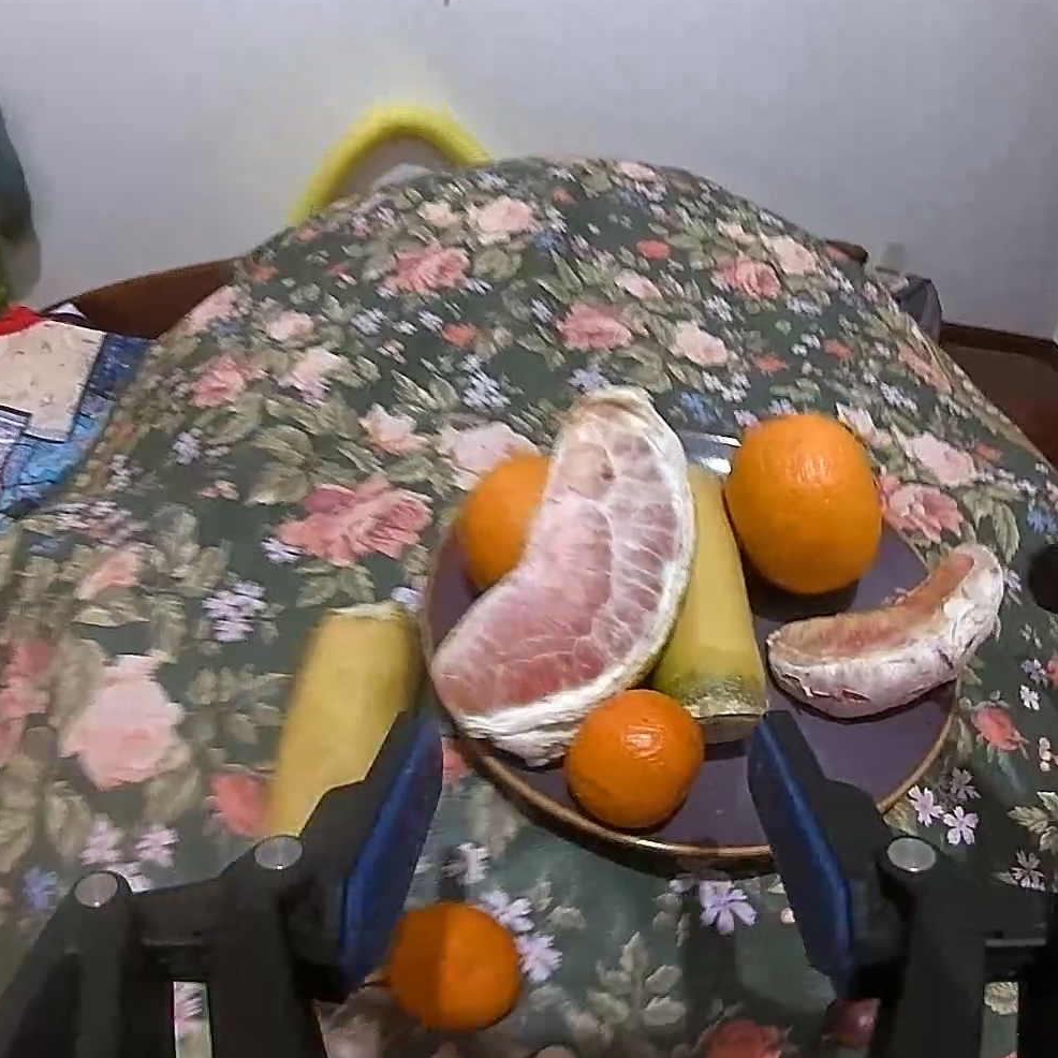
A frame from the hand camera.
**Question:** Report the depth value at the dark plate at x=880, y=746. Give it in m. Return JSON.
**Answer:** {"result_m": 0.193}

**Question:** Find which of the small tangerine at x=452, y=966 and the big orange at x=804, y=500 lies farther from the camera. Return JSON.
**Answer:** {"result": "big orange"}

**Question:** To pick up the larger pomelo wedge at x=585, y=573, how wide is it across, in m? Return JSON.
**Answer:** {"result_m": 0.047}

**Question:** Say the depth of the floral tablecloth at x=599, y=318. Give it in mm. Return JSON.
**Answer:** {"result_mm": 405}

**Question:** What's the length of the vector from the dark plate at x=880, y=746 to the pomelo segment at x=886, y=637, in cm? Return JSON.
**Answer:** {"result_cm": 3.7}

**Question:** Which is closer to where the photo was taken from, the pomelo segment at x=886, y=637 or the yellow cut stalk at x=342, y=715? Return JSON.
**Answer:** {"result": "yellow cut stalk"}

